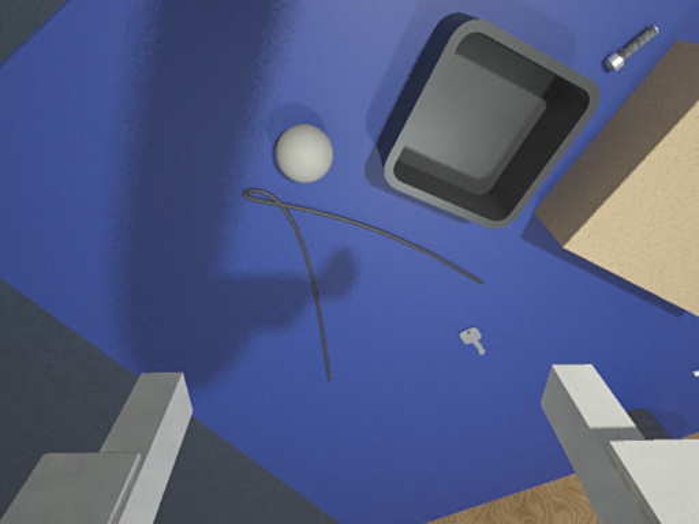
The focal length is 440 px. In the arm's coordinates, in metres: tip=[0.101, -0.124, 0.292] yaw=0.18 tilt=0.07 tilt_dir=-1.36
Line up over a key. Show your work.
Key: pixel (473, 337)
Going straight down, the gripper lands at: (347, 123)
Error right in the picture ≈ 0.142 m
Error up in the picture ≈ -0.243 m
Picture right, in the arm's axes = (cos(yaw), sin(yaw)) = (cos(0.18), sin(0.18)) = (0.984, 0.179)
Picture up, in the arm's axes = (-sin(yaw), cos(yaw)) = (-0.179, 0.984)
Move = error right × picture right + error up × picture up = 0.142 × (0.984, 0.179) + (-0.243) × (-0.179, 0.984) = (0.183, -0.214) m
New position = tip + move = (0.101, -0.124) + (0.183, -0.214) = (0.284, -0.338) m
Length of the move = √(0.183² + (-0.214)²) = 0.282 m
Lined up already (within 0.02 m)? 0.282 ≥ 0.02, so no
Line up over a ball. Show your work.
Ball: pixel (305, 153)
Going straight down, the gripper lands at: (347, 123)
Error right in the picture ≈ -0.033 m
Error up in the picture ≈ -0.010 m
Picture right, in the arm's axes = (cos(yaw), sin(yaw)) = (cos(0.18), sin(0.18)) = (0.984, 0.179)
Picture up, in the arm's axes = (-sin(yaw), cos(yaw)) = (-0.179, 0.984)
Move = error right × picture right + error up × picture up = -0.033 × (0.984, 0.179) + (-0.010) × (-0.179, 0.984) = (-0.031, -0.016) m
New position = tip + move = (0.101, -0.124) + (-0.031, -0.016) = (0.070, -0.140) m
Length of the move = √((-0.031)² + (-0.016)²) = 0.035 m
Lined up already (within 0.02 m)? 0.035 ≥ 0.02, so no
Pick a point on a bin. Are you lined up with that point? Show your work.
Bin: pixel (482, 122)
Going straight down, the gripper lands at: (347, 123)
Error right in the picture ≈ 0.111 m
Error up in the picture ≈ 0.000 m
Picture right, in the arm's axes = (cos(yaw), sin(yaw)) = (cos(0.18), sin(0.18)) = (0.984, 0.179)
Picture up, in the arm's axes = (-sin(yaw), cos(yaw)) = (-0.179, 0.984)
Move = error right × picture right + error up × picture up = 0.111 × (0.984, 0.179) + 0.000 × (-0.179, 0.984) = (0.109, 0.020) m
New position = tip + move = (0.101, -0.124) + (0.109, 0.020) = (0.210, -0.104) m
Length of the move = √(0.109² + 0.020²) = 0.111 m
Lined up (within 0.02 m)? 0.111 ≥ 0.02, so no
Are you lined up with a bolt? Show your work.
Bolt: pixel (619, 57)
Going straight down, the gripper lands at: (347, 123)
Error right in the picture ≈ 0.203 m
Error up in the picture ≈ 0.050 m
Picture right, in the arm's axes = (cos(yaw), sin(yaw)) = (cos(0.18), sin(0.18)) = (0.984, 0.179)
Picture up, in the arm's axes = (-sin(yaw), cos(yaw)) = (-0.179, 0.984)
Move = error right × picture right + error up × picture up = 0.203 × (0.984, 0.179) + 0.050 × (-0.179, 0.984) = (0.191, 0.086) m
New position = tip + move = (0.101, -0.124) + (0.191, 0.086) = (0.292, -0.038) m
Length of the move = √(0.191² + 0.086²) = 0.209 m
Lined up (within 0.02 m)? 0.209 ≥ 0.02, so no
